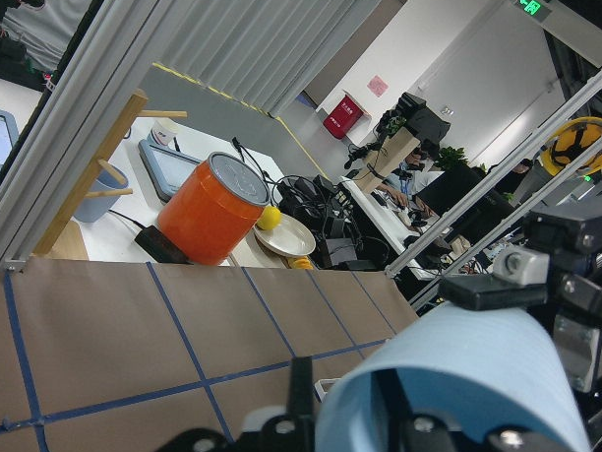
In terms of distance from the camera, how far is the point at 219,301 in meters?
0.86

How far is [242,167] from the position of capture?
3.412 ft

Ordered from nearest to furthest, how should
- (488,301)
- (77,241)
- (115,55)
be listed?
1. (488,301)
2. (115,55)
3. (77,241)

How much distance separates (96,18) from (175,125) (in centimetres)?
86.2

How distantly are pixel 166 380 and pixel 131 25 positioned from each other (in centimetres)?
46.8

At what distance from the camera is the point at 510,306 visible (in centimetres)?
17.0

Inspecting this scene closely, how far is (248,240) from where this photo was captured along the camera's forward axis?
1170 mm

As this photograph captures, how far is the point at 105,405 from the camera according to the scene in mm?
567

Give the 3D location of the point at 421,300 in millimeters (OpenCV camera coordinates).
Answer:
(466, 289, 1754)

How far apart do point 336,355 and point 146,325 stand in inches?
17.68

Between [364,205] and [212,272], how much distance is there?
1.26 m

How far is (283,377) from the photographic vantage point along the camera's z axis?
0.83 meters

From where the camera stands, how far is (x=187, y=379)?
0.68 meters

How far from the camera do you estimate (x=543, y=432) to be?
110 millimetres

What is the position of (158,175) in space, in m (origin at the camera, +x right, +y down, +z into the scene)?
(-0.340, -0.120, 1.094)

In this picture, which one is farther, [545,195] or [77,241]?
[545,195]

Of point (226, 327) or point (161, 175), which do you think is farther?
point (161, 175)

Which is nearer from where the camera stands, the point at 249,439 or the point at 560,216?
the point at 249,439

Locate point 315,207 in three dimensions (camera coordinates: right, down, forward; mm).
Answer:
(45, -59, 1441)

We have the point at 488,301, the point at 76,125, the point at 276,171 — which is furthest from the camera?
the point at 276,171

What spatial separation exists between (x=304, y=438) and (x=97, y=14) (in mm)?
467

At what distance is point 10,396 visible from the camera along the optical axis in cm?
50.0

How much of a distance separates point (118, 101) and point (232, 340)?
1.517 ft
